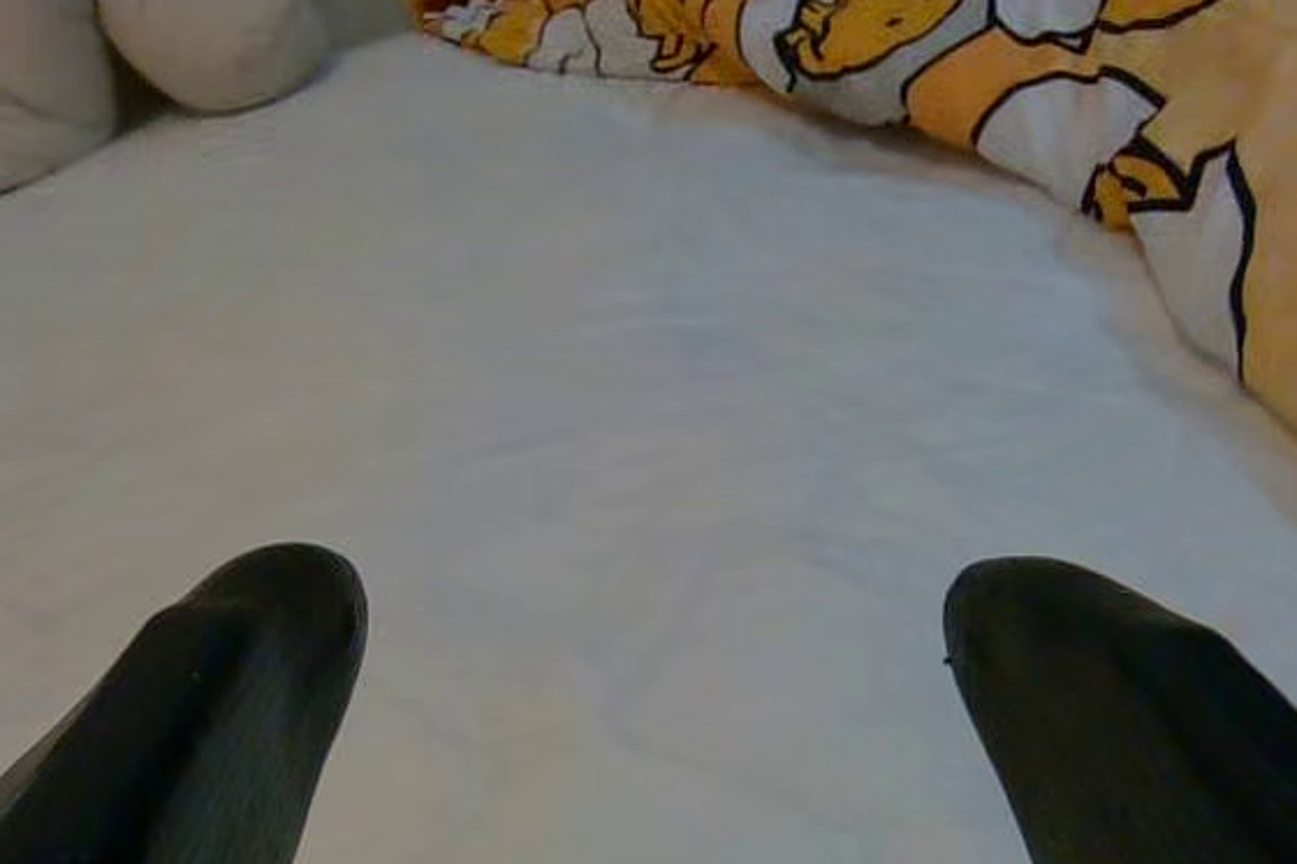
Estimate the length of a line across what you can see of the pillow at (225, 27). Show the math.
Physical size ≈ 21.2 cm
Edge pixels: (105, 27), (323, 27)
Size in pixels = 323 - 105 = 218 px
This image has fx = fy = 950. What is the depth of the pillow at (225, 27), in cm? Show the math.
Distance = focal length · physical size / size in pixels = 950 · 21.2 / 218 = 92.4 cm
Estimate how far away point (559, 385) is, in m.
0.48
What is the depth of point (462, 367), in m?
0.52
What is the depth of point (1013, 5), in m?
0.55
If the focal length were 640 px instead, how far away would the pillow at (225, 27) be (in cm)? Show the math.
Distance = focal length · physical size / size in pixels = 640 · 21.2 / 218 = 62.2 cm
